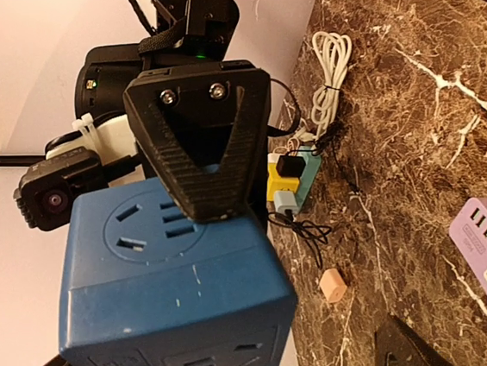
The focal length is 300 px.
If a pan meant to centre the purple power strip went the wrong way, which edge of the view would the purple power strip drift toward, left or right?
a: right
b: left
a
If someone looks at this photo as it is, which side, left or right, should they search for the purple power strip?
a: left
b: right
b
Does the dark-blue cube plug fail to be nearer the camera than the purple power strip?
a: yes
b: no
b
